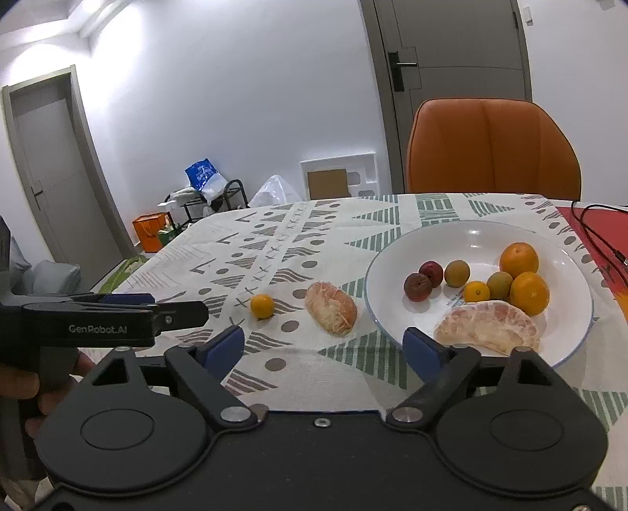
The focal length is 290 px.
d(the counter at column 314, row 377, point column 260, row 300): 0.102 m.
the counter at column 314, row 377 depth (from camera): 0.216 m.
nearer to lens (point column 286, row 344 / point column 427, row 74): Point column 286, row 344.
